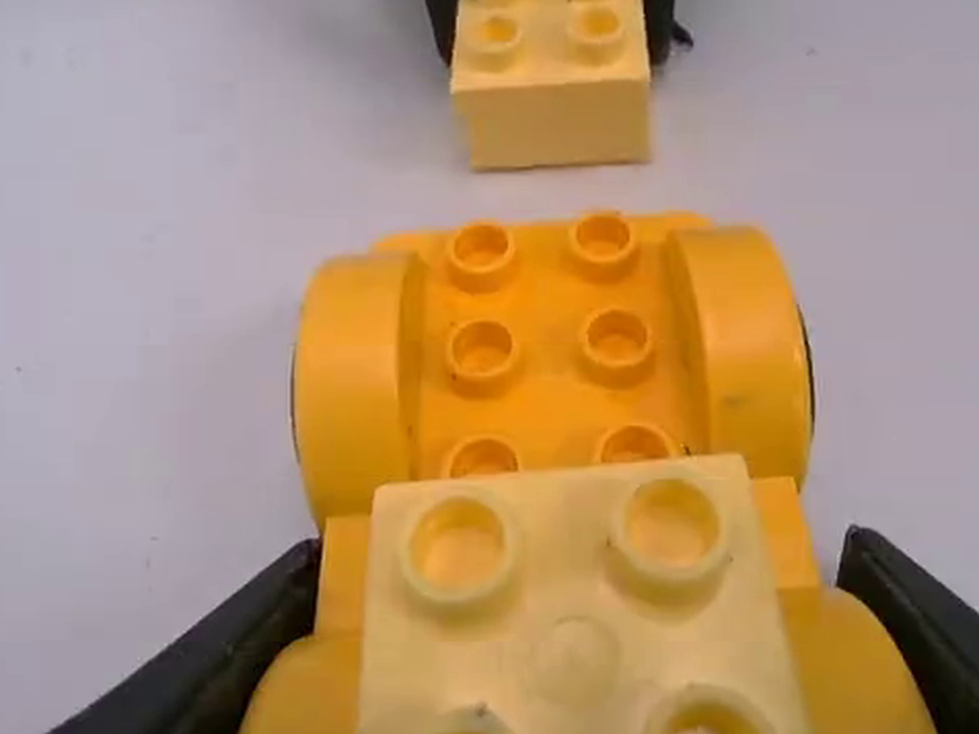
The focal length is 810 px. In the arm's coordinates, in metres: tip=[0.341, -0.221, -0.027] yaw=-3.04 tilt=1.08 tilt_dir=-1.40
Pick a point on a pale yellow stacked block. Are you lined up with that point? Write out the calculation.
Pale yellow stacked block: pixel (570, 661)
Spot straight below the gripper: (587, 578)
Offset right in the picture ≈ 0.002 m
Offset up in the picture ≈ -0.015 m
Picture right, in the arm's axes = (cos(yaw), sin(yaw)) = (cos(-3.04), sin(-3.04)) = (-0.995, -0.101)
Picture up, in the arm's axes = (-sin(yaw), cos(yaw)) = (0.101, -0.995)
Move = offset right · picture right + offset up · picture up = 0.002 · (-0.995, -0.101) + (-0.015) · (0.101, -0.995) = (-0.004, 0.015) m
Target = tip + move = (0.341, -0.221) + (-0.004, 0.015) = (0.337, -0.206) m
Distance to move = √((-0.004)² + 0.015²) = 0.016 m
Lined up (within 0.02 m)? 0.016 < 0.02, so yes
